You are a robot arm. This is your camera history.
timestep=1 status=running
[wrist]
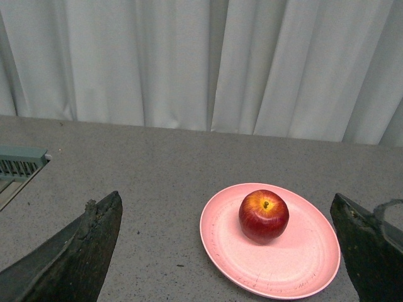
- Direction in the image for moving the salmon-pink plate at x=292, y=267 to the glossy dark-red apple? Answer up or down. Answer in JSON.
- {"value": "up"}
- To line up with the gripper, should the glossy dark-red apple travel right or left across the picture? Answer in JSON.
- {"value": "left"}
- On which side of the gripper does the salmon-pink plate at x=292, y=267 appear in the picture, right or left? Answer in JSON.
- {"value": "right"}
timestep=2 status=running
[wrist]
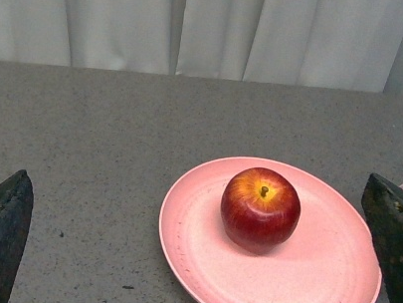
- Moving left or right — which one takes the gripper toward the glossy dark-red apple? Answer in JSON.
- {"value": "right"}
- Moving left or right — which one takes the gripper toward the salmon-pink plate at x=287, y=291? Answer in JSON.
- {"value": "right"}
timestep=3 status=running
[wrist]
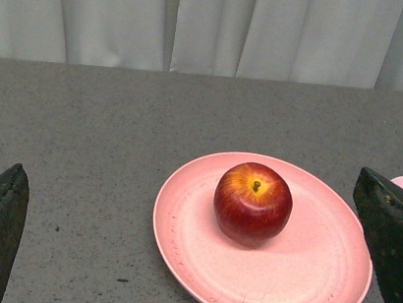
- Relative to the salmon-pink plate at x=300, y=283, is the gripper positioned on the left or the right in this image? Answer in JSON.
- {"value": "left"}
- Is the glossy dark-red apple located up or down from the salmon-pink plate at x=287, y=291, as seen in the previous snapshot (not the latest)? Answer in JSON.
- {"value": "up"}
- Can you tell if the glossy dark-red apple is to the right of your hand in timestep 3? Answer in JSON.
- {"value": true}
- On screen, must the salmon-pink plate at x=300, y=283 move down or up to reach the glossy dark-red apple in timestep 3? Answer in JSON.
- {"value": "up"}
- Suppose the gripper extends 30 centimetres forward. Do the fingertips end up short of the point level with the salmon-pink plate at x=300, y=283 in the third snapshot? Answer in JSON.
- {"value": false}
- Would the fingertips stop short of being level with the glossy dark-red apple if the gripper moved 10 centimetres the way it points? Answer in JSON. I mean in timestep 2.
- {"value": true}
